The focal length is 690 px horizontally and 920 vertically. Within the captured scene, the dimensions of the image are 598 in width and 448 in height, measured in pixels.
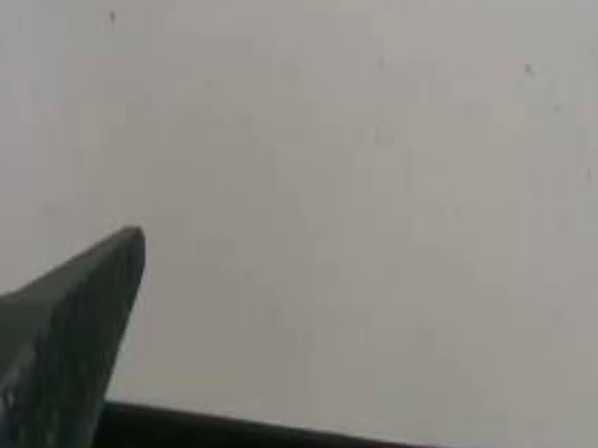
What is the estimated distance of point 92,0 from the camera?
560 millimetres

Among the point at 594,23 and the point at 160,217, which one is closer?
the point at 594,23

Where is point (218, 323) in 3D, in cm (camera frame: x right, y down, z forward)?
(-7.2, 6.9, 64.5)

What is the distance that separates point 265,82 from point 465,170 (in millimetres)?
161

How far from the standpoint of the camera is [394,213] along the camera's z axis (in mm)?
553

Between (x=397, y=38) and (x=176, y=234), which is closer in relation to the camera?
(x=397, y=38)

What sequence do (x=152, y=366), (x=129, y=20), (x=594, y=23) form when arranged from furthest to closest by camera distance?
(x=152, y=366), (x=129, y=20), (x=594, y=23)

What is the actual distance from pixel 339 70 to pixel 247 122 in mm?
84

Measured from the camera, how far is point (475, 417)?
1.988 ft

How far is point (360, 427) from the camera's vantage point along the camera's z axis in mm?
646

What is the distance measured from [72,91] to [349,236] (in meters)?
0.244

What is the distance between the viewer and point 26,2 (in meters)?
0.578

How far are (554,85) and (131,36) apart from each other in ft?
1.062

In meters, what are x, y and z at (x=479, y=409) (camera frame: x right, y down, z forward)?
(0.161, 0.124, 0.602)

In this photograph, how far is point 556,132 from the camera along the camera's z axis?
1.613 ft

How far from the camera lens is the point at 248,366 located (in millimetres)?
655

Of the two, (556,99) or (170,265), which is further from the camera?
(170,265)

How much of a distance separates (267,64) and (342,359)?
211 millimetres

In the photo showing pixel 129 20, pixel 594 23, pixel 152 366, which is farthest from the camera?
pixel 152 366

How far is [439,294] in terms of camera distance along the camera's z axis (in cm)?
56.9

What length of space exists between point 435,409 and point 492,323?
3.47 inches

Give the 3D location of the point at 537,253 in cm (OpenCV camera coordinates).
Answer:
(18.8, 1.7, 53.1)

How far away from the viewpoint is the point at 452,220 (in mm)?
541
